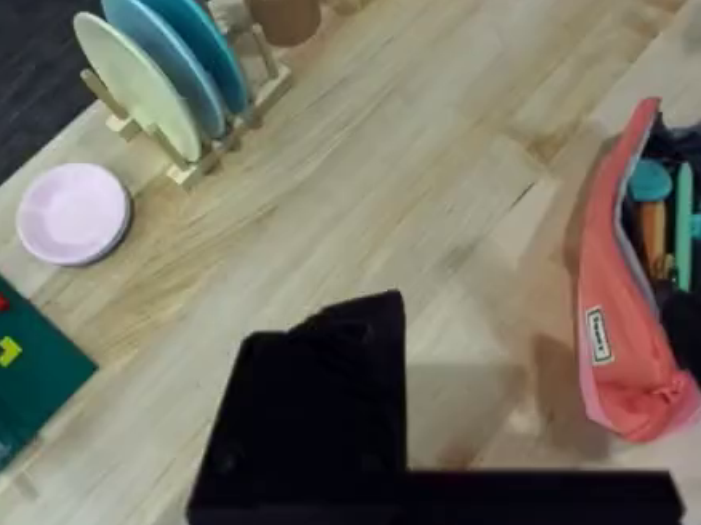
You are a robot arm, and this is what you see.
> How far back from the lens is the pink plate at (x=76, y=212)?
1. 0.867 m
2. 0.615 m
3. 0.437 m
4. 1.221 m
3
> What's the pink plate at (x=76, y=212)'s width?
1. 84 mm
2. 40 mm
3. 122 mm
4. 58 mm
1
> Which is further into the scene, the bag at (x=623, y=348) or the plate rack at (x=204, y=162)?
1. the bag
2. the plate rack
2
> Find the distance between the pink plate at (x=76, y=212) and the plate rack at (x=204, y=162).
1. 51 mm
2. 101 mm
2
